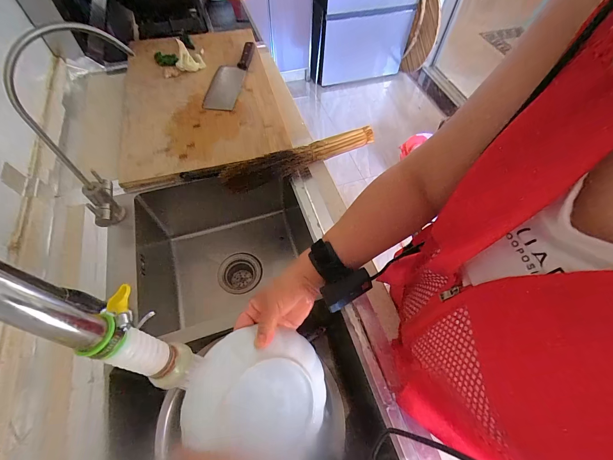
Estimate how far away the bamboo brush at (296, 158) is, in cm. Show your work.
Edge pixels: (222, 181), (374, 138)
Actual size parallel to the image plane ≈ 36.2 cm
Apparent size = √((374 − 222)² + (181 − 138)²) = 158 px
Focal length ≈ 290 px
Distance = focal length × actual size / apparent size = 290 × 36.2 / 158 = 66.4 cm
